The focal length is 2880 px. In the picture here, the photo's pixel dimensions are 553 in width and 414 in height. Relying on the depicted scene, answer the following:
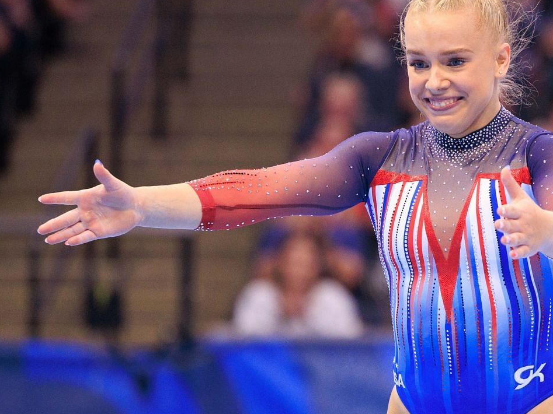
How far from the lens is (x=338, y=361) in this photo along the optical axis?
13.9 metres

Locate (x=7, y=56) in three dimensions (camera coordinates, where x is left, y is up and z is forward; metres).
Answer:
(1.83, 1.02, 19.69)

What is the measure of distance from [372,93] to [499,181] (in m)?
10.5

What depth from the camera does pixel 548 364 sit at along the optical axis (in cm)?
746

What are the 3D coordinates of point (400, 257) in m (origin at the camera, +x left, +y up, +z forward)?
(-0.33, -0.13, 7.57)

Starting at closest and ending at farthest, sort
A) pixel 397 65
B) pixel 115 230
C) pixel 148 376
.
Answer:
pixel 115 230 → pixel 148 376 → pixel 397 65

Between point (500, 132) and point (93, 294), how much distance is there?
7512 millimetres

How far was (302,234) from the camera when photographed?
1550 cm

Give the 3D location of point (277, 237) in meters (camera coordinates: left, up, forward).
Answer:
(0.00, -0.17, 16.31)

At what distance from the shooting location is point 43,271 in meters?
17.8

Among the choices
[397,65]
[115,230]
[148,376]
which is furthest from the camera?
[397,65]

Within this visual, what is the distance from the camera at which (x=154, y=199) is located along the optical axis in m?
7.30

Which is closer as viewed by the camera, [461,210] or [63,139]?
[461,210]

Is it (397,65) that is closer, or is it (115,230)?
(115,230)

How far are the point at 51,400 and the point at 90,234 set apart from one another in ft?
22.6

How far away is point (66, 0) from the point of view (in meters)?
21.0

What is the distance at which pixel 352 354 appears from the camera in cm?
1390

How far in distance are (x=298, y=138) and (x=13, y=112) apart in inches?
132

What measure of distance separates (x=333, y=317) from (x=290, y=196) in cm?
770

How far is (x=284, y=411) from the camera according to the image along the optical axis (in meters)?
13.9

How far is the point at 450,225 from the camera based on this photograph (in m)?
7.39

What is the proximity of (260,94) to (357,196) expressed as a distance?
1261 cm

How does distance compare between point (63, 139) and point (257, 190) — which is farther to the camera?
point (63, 139)
